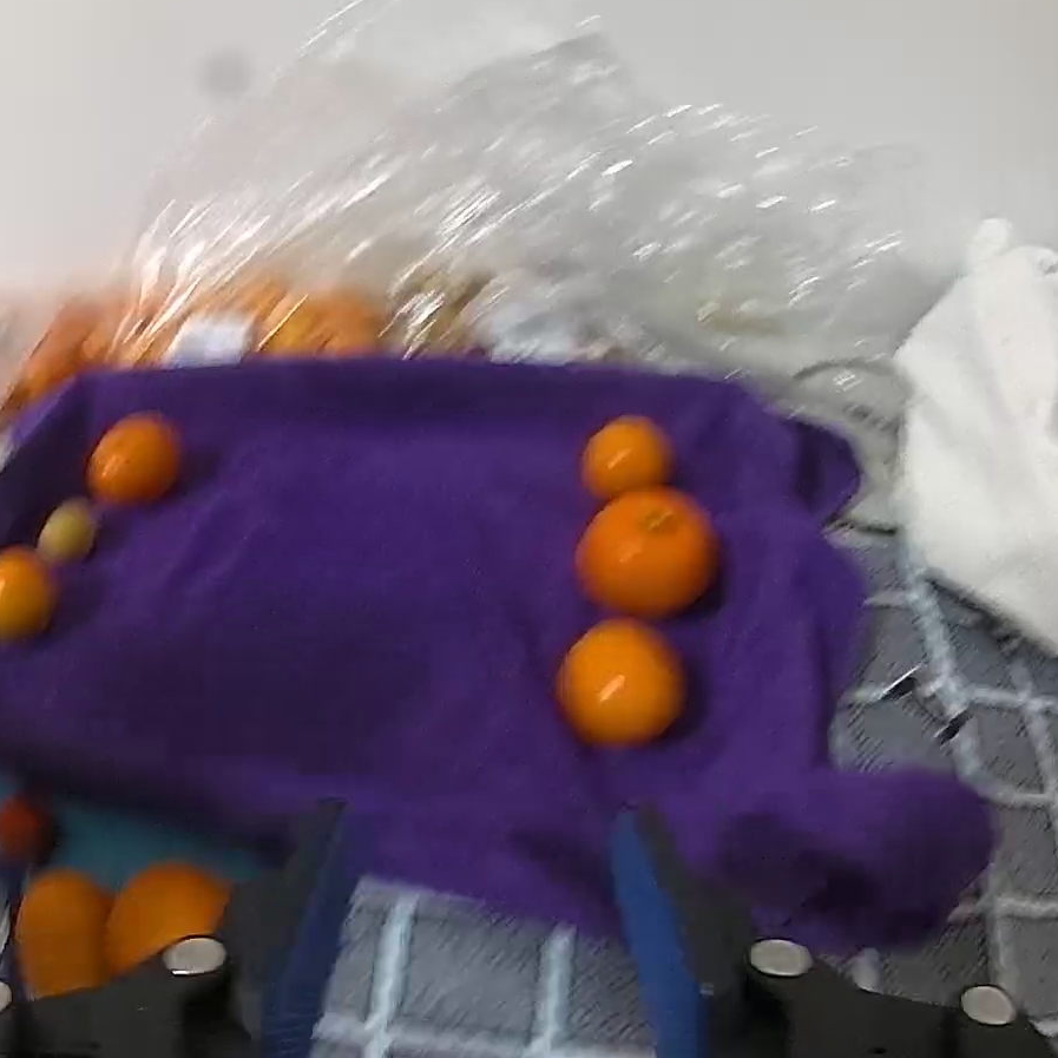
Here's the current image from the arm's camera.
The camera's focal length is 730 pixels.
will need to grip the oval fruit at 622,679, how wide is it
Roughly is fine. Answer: 4 centimeters.
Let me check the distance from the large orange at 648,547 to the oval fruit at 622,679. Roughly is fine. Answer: 5 centimeters.
